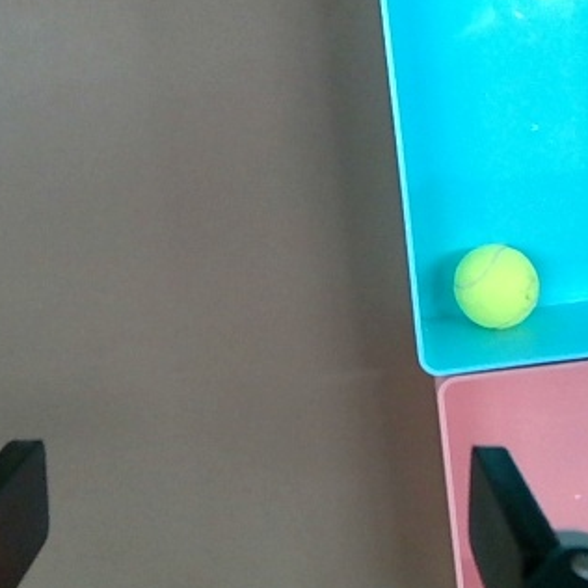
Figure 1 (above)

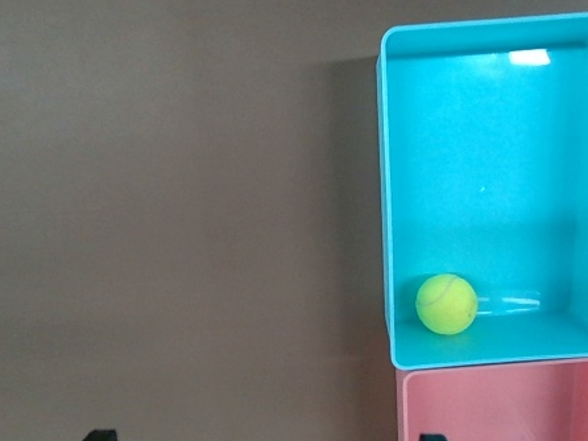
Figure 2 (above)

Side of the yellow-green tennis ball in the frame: right.
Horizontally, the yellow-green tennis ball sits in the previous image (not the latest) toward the right.
